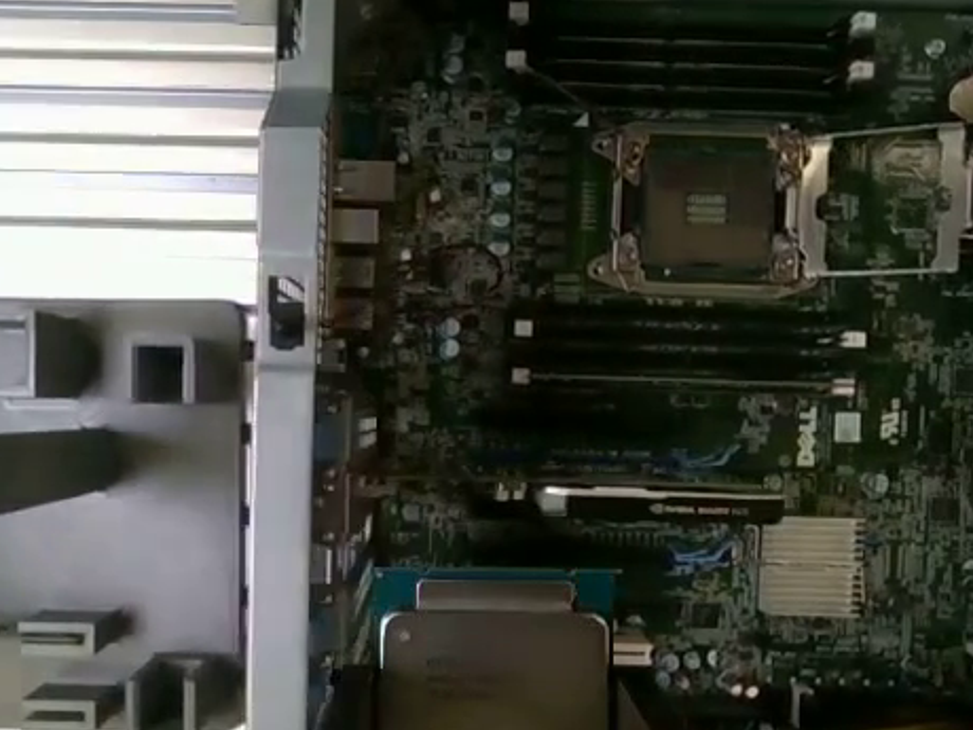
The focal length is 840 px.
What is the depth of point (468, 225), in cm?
37.4
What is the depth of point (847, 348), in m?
0.37
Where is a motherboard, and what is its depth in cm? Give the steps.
Position in the image: (684, 282)
Edges: (674, 687), (684, 8)
Span in the image = √((684 - 674)² + (687 - 8)²) = 679 px
Actual span ≈ 30.5 cm
Depth = focal length × actual span / span in the image = 840 × 30.5 / 679 = 37.7 cm
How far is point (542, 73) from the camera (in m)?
0.37
